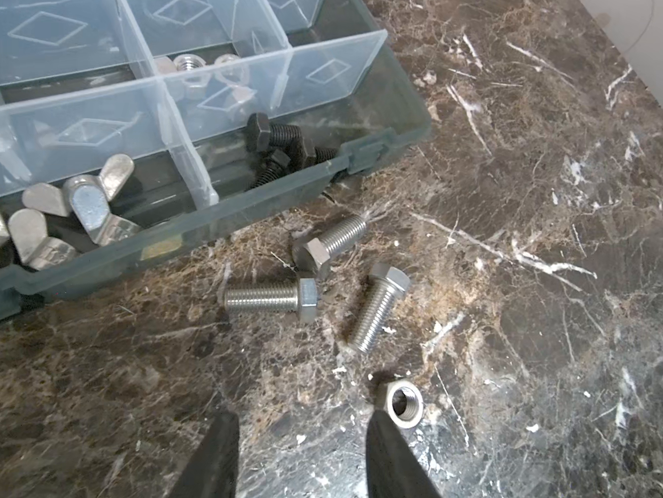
<question>If the gripper must move away from the silver nut at column 400, row 400, should it shift left or right in this view?</question>
<answer>left</answer>
<question>If this image loads line by line from the bottom up, which of the silver screw at column 390, row 282 or the silver nut at column 400, row 400 appears on screen first?</question>
<answer>the silver nut</answer>
<question>If the gripper was sweeping leftward in the camera view to line up with the silver nut at column 400, row 400 and stopped now, which describes its error, overshot or stopped short?</question>
<answer>overshot</answer>
